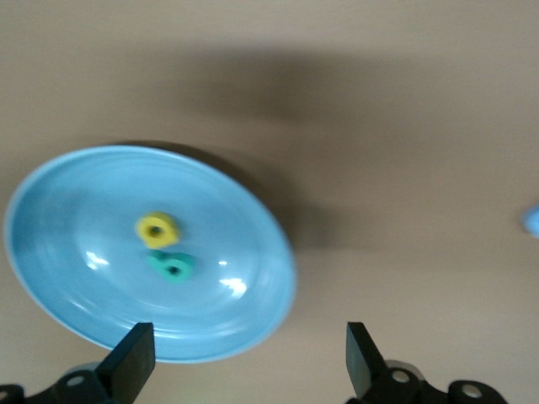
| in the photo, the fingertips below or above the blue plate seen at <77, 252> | Below. |
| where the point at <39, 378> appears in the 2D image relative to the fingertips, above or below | Below. |
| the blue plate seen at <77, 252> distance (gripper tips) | 6.4 in. |
